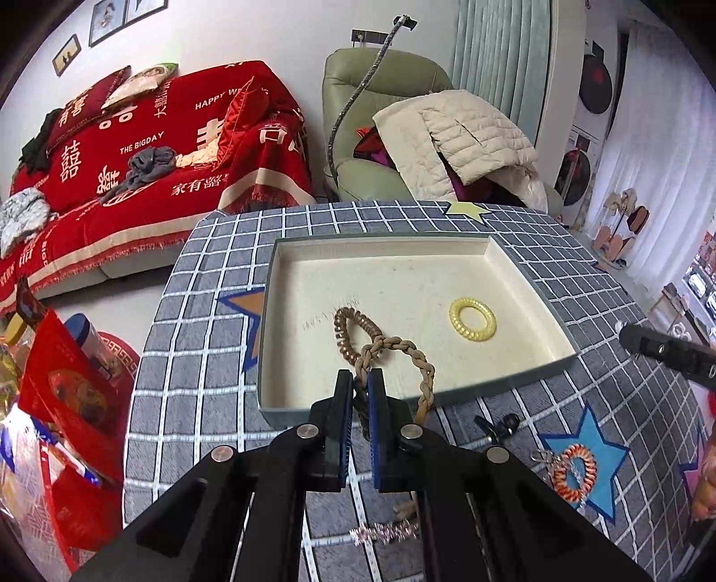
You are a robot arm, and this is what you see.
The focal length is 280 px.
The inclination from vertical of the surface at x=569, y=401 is 90 degrees.
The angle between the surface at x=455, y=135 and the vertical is 42 degrees.
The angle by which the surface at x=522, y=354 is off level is 1 degree.
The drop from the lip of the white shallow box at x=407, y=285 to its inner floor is 0.03 meters.
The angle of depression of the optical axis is 42 degrees.
